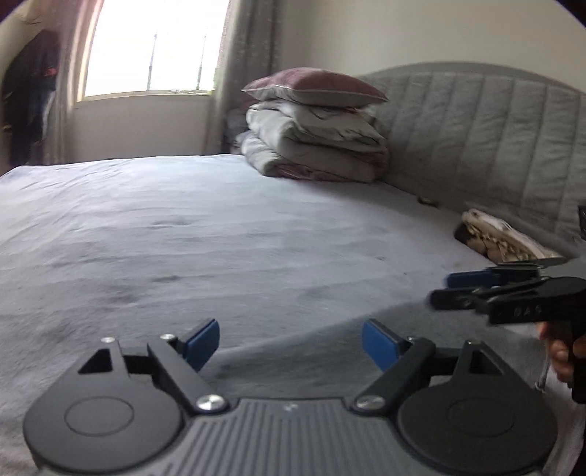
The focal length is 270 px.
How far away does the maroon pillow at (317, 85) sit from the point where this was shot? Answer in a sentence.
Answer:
I'd estimate 80.1 centimeters.
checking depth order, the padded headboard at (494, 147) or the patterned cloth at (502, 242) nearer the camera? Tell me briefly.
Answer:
The patterned cloth.
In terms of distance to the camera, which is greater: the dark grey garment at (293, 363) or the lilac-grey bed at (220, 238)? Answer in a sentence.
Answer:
The more distant is the lilac-grey bed.
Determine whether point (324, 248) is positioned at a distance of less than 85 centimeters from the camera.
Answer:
yes
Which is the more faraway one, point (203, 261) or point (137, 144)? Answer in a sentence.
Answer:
The farther one is point (137, 144).
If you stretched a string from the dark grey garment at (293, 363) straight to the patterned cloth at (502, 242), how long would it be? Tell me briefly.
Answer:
Somewhere around 54.2 centimeters.
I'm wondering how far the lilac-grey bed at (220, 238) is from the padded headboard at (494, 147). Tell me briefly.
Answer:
Roughly 91.5 centimeters in a straight line.
